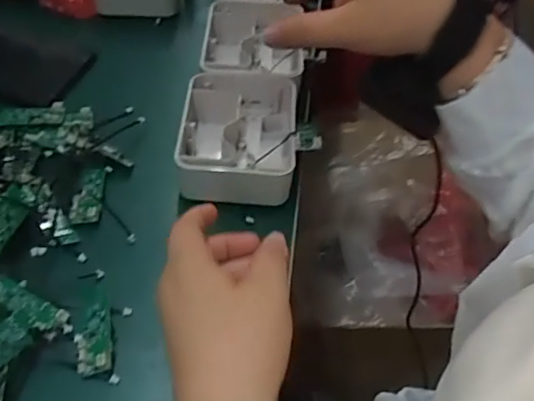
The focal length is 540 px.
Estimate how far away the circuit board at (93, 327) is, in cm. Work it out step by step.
Edge pixels: (96, 288), (105, 375)
Physical size ≈ 6.4 cm
Size in the image = sqrt((105 - 96)^2 + (375 - 288)^2) = 87 px
Distance = focal length * physical size / size in the image = 540 * 6.4 / 87 = 39.7 cm
